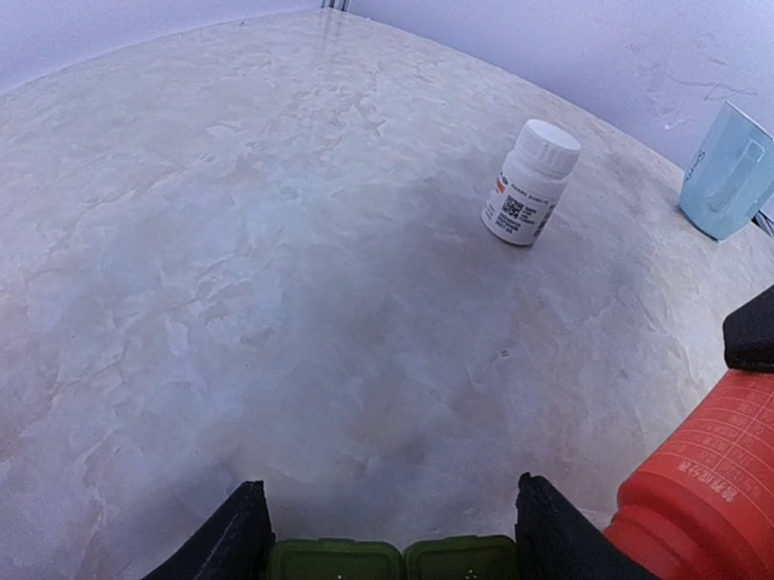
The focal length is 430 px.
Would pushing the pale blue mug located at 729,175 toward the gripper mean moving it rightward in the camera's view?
No

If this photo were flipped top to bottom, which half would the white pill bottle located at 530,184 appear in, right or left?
Right

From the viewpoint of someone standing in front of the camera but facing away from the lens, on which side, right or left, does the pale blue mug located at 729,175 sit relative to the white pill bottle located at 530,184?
Right

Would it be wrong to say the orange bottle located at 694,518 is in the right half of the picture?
No

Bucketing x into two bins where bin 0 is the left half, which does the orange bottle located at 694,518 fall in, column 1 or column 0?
Column 1

